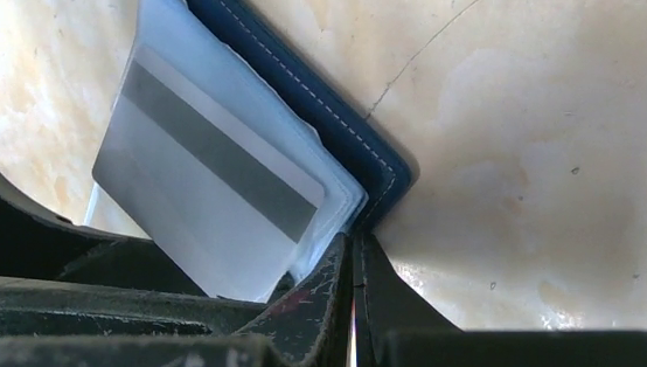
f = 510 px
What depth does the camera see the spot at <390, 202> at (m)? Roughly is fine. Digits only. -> 0.14
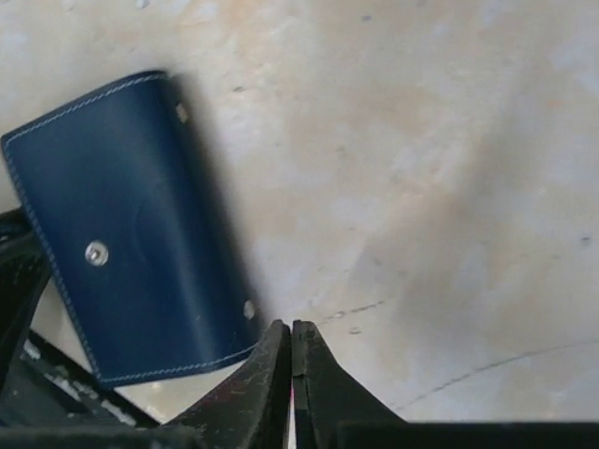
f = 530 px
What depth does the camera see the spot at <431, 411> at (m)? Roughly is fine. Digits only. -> 0.18
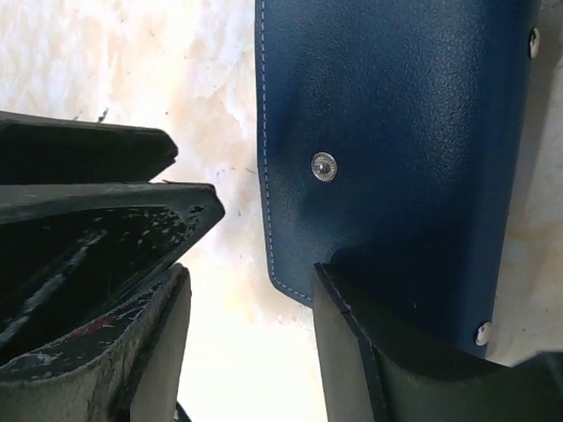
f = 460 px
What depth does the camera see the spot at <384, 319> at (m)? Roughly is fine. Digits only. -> 0.10
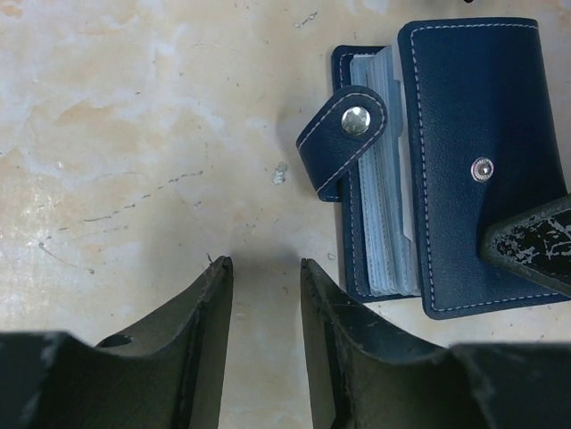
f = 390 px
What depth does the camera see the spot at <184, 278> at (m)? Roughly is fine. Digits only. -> 0.15
